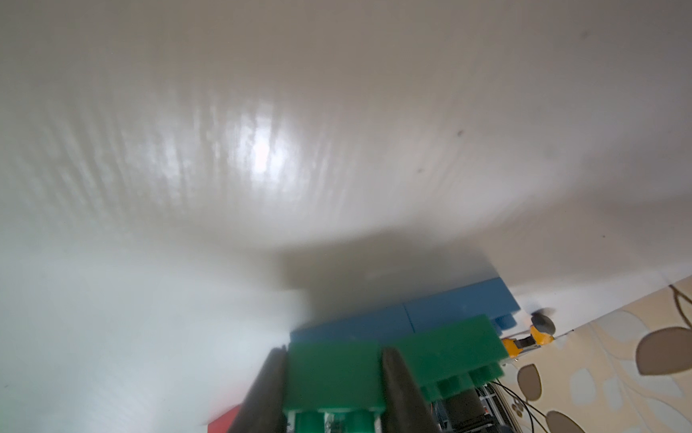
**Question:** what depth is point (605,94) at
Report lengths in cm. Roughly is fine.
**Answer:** 7

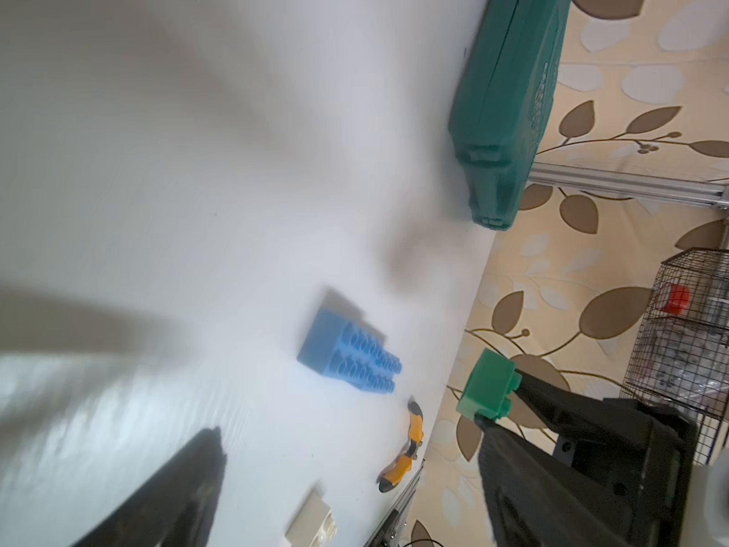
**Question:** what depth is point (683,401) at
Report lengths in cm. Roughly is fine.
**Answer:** 50

